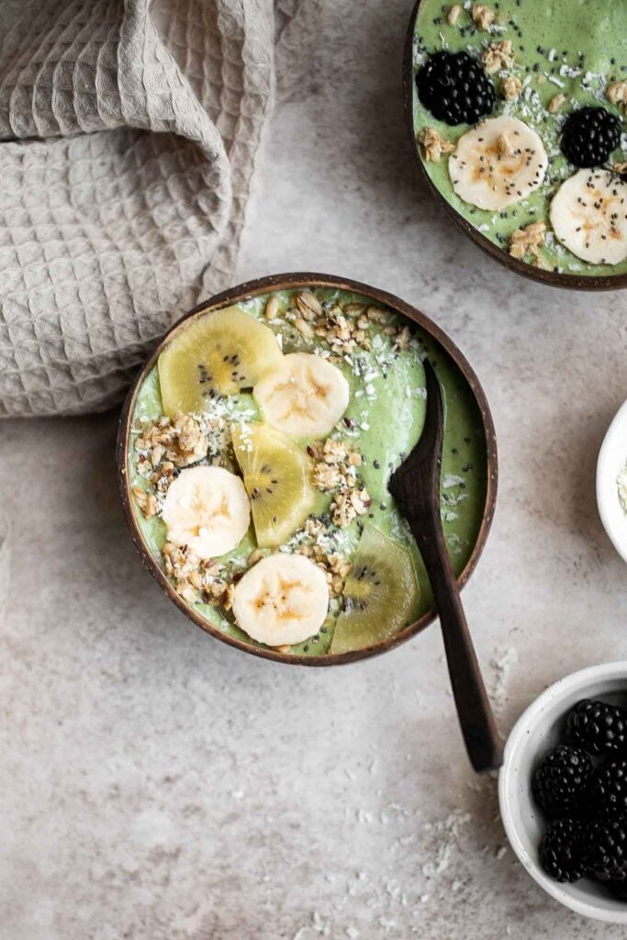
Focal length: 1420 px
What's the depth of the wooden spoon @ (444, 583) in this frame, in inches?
Seen from the camera, the wooden spoon @ (444, 583) lies at a depth of 19 in.
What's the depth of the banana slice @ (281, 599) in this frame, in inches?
Seen from the camera, the banana slice @ (281, 599) lies at a depth of 19 in.
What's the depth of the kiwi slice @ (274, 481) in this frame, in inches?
Seen from the camera, the kiwi slice @ (274, 481) lies at a depth of 20 in.
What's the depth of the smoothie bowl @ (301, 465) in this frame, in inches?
Seen from the camera, the smoothie bowl @ (301, 465) lies at a depth of 20 in.
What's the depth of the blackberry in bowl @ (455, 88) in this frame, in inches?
Seen from the camera, the blackberry in bowl @ (455, 88) lies at a depth of 19 in.
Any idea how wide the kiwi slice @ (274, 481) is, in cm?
Width-wise, the kiwi slice @ (274, 481) comes in at 2 cm.
